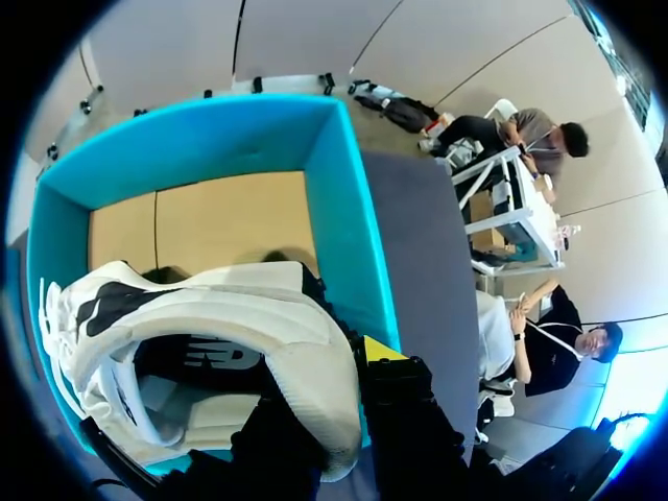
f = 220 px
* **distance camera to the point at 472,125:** 112.1 centimeters
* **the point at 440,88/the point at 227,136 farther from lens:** the point at 440,88
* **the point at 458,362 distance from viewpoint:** 36.4 centimeters
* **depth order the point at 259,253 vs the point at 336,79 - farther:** the point at 336,79
